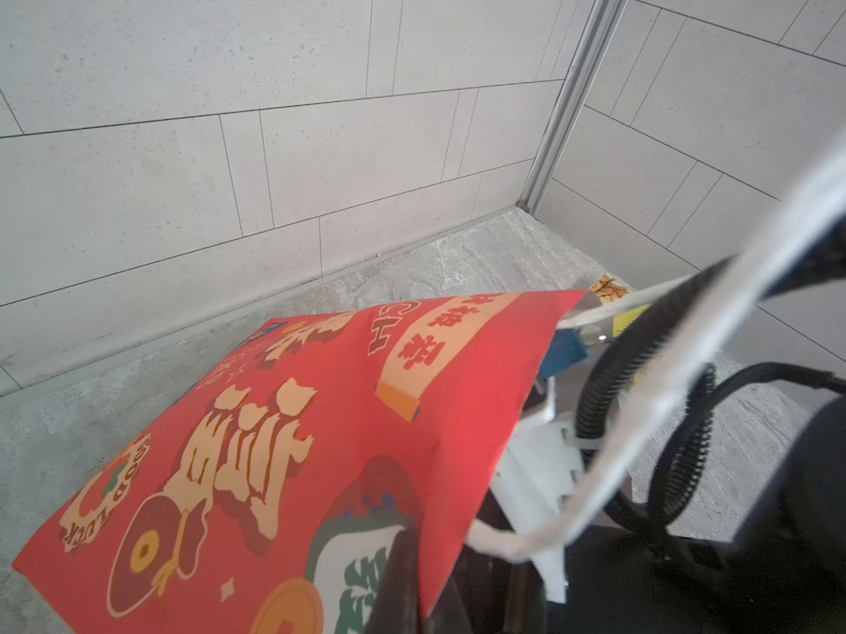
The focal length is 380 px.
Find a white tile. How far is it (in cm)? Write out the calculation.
Location: (27, 215)
Edge pixels: (37, 135), (66, 285)
Size in the image = sqrt((66 - 37)^2 + (285 - 135)^2) = 153 px
True size ≈ 12.2 cm
Depth = focal length * true size / size in the image = 380 * 12.2 / 153 = 30.3 cm
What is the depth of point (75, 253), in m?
0.34
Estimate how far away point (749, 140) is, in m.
0.53
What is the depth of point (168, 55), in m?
0.30
